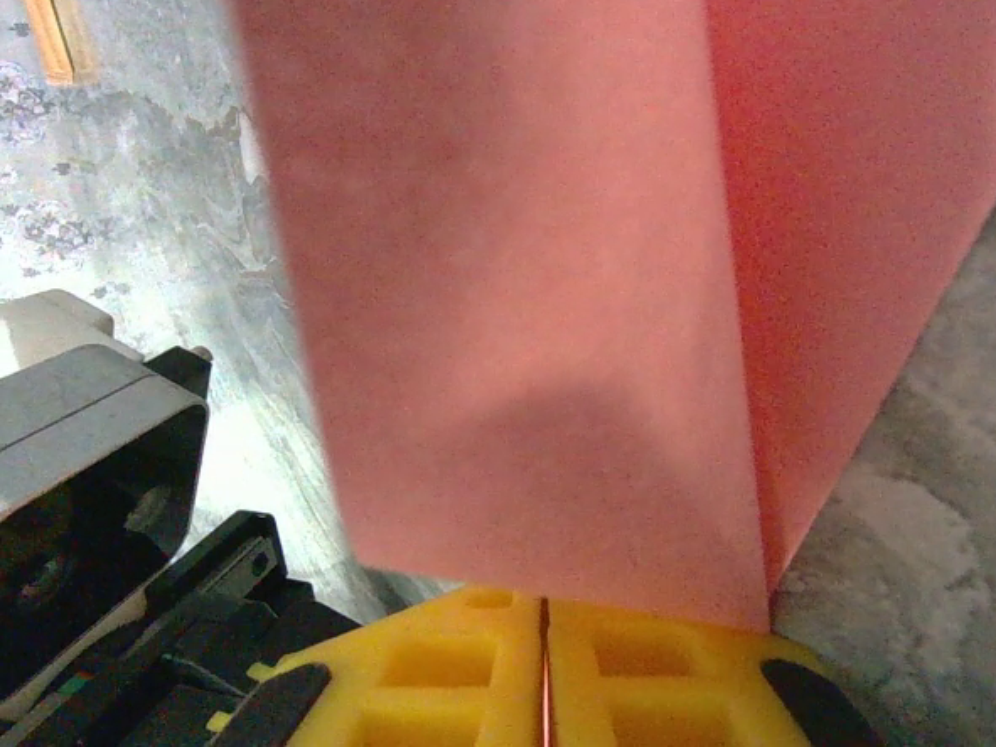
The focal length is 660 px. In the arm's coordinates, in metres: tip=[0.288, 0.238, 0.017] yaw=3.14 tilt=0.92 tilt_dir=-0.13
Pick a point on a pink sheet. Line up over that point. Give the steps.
Pink sheet: at (508, 380)
Spot straight below the gripper: (575, 577)
Error right in the image: about 0.008 m (measured in the arm's xy plane; from this camera angle, the point appears left of the landing spot)
Error up in the image: about 0.038 m
Image right, in the arm's axes = (cos(yaw), sin(yaw)) = (cos(3.14), sin(3.14)) = (-1.000, 0.002)
Image up, in the arm's axes = (-sin(yaw), cos(yaw)) = (-0.002, -1.000)
Move = error right * image right + error up * image up = 0.008 * (-1.000, 0.002) + 0.038 * (-0.002, -1.000) = (-0.008, -0.038) m
New position = tip + move = (0.288, 0.238) + (-0.008, -0.038) = (0.280, 0.200) m
Distance to move = sqrt((-0.008)^2 + (-0.038)^2) = 0.039 m
Already lined up (within 0.02 m)? 0.039 >= 0.02, so no
